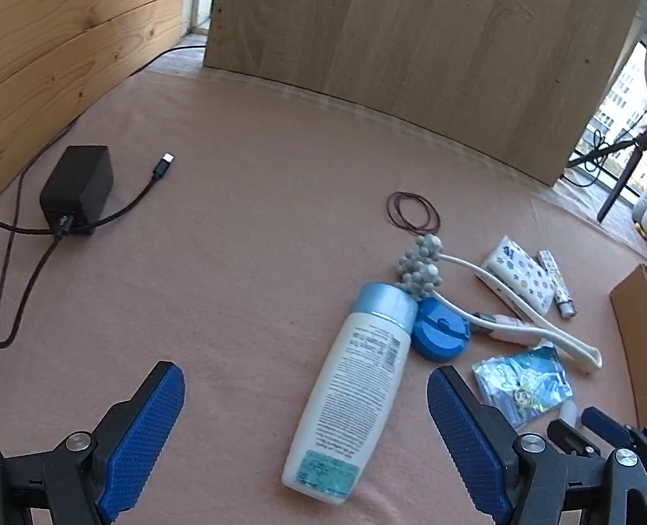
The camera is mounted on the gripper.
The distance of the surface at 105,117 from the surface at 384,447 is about 40.4 cm.
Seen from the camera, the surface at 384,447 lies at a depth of 20.4 cm.
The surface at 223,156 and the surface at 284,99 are 14.6 cm apart.
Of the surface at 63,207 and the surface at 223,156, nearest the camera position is the surface at 63,207.
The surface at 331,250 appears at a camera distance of 28.7 cm.
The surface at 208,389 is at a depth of 19.8 cm.
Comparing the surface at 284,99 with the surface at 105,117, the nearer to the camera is the surface at 105,117.
